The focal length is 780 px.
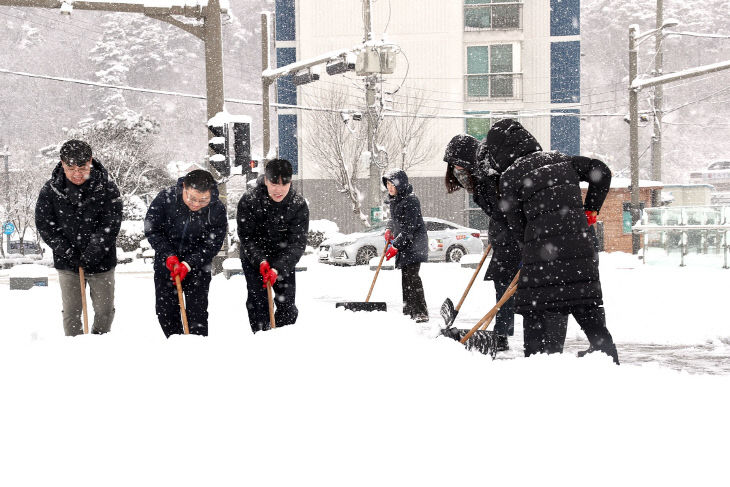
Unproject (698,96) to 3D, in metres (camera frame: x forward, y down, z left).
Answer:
(71.00, -13.37, -30.33)

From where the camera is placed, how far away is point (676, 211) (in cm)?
1700

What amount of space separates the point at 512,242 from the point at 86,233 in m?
3.23

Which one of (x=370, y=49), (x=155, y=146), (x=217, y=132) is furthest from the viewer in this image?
(x=155, y=146)

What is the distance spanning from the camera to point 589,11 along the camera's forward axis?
7231cm

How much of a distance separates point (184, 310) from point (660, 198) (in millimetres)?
22759

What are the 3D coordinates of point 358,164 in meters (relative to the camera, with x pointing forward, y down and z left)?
(29.62, -3.00, 0.25)

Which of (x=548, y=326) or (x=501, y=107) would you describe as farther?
(x=501, y=107)

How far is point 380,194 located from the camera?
23.5 metres

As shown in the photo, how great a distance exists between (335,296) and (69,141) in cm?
717

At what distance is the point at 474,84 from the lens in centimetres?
3209

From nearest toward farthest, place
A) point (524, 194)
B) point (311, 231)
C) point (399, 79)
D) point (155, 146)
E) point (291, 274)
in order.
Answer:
point (524, 194) → point (291, 274) → point (311, 231) → point (399, 79) → point (155, 146)

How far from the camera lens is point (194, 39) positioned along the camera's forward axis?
6850cm

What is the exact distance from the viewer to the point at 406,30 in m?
31.7

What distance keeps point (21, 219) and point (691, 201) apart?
102 feet

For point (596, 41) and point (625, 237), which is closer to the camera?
point (625, 237)

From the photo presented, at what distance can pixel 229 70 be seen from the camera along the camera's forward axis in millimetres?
72875

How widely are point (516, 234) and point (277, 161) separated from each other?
196 cm

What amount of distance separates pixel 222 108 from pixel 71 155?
295 inches

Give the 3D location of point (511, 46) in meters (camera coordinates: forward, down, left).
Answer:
(31.59, -7.97, -5.93)

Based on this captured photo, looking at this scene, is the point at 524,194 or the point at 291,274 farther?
the point at 291,274

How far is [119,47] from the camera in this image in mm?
61031

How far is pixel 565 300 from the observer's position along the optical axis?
4.34 metres
